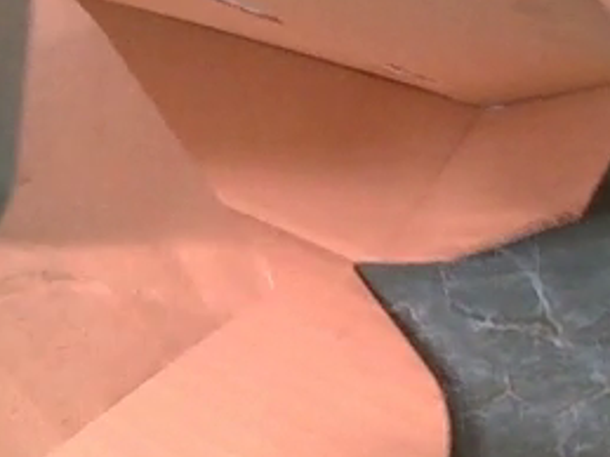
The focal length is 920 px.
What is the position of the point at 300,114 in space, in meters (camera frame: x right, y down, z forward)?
(0.000, -0.021, 0.176)

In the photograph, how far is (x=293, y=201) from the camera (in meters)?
0.172

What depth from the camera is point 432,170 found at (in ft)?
0.549

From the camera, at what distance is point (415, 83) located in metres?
0.167

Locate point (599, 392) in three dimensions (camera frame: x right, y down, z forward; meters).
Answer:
(0.044, 0.025, 0.133)

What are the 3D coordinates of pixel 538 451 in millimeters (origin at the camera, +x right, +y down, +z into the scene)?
(34, 33, 132)

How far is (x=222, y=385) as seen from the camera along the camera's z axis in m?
0.154

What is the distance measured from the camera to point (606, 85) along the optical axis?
0.145m

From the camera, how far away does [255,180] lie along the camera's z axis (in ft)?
0.573

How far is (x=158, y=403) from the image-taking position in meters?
0.156

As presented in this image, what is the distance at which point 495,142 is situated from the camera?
0.163 meters

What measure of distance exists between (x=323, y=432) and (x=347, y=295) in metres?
0.026

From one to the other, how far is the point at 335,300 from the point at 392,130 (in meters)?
0.035

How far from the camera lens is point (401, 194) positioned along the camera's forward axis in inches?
6.57

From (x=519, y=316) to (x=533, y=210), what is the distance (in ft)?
0.062
